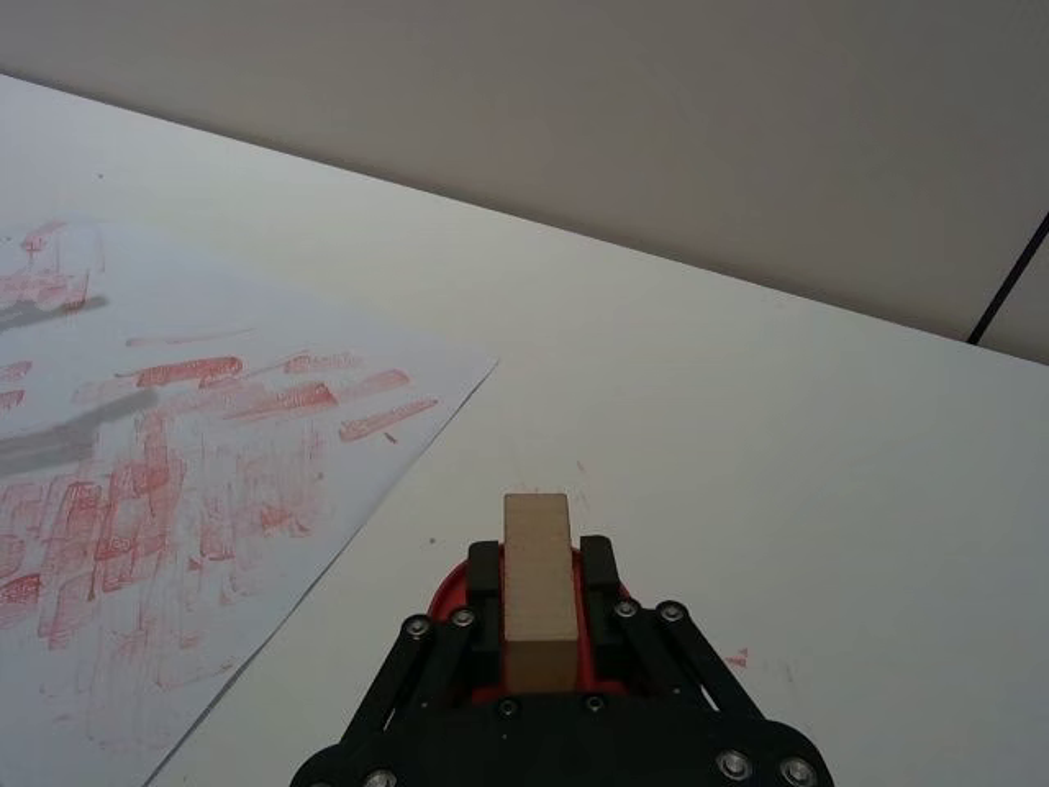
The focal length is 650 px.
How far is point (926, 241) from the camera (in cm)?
32.9
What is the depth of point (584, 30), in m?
0.336
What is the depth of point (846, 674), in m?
0.186
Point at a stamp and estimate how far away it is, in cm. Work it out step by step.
Pixel: (538, 586)
Edge pixels: (504, 592), (574, 592)
Size in pixels = 574 - 504 = 70 px
Physical size ≈ 1.6 cm
Depth = focal length × physical size / size in pixels = 650 × 1.6 / 70 = 14.9 cm
